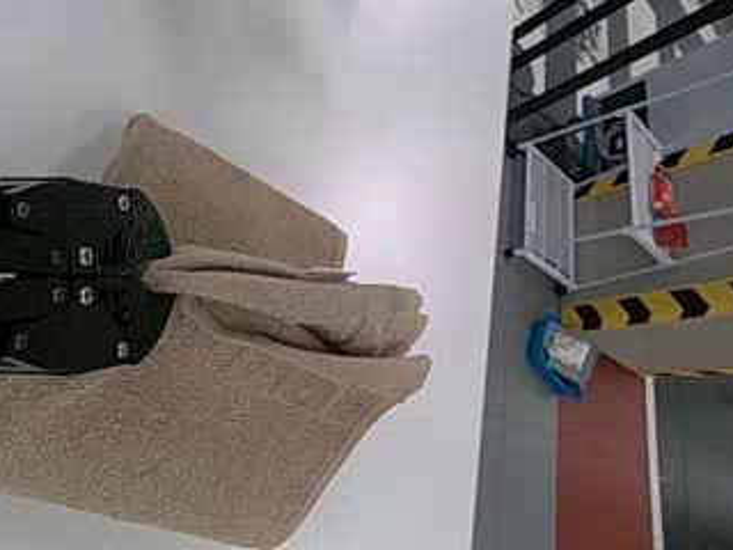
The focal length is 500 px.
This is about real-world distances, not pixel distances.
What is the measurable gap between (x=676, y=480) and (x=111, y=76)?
10.511ft

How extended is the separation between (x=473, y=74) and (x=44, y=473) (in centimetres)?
58.0

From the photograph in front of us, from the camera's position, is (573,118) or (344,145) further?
(573,118)

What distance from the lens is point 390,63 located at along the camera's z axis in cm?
50.6

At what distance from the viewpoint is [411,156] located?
1.630 feet

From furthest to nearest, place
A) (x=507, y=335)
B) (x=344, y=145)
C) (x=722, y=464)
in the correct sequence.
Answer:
(x=722, y=464), (x=507, y=335), (x=344, y=145)

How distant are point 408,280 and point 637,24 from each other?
4408 mm

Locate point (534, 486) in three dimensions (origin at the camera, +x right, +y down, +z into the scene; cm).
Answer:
(62.4, 79.1, 188.6)

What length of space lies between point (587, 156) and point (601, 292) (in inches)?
28.84

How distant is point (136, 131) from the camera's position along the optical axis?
0.921ft

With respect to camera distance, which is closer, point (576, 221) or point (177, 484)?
point (177, 484)

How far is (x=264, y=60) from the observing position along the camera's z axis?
1.312 ft

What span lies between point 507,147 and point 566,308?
75.1cm

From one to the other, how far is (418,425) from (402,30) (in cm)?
40.3

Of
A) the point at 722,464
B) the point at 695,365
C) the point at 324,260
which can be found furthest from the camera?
the point at 722,464

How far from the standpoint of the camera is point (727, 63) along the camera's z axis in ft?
7.001

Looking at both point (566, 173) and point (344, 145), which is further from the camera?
point (566, 173)

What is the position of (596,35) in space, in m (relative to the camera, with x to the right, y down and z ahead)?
(1.462, -1.528, 3.226)

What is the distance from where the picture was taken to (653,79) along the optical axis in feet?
7.737

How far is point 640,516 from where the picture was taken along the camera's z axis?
237.0 centimetres

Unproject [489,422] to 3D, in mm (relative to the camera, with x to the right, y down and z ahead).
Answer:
(428, 521, 1777)

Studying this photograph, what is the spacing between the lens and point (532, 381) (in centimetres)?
200.5

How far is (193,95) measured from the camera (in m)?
0.350
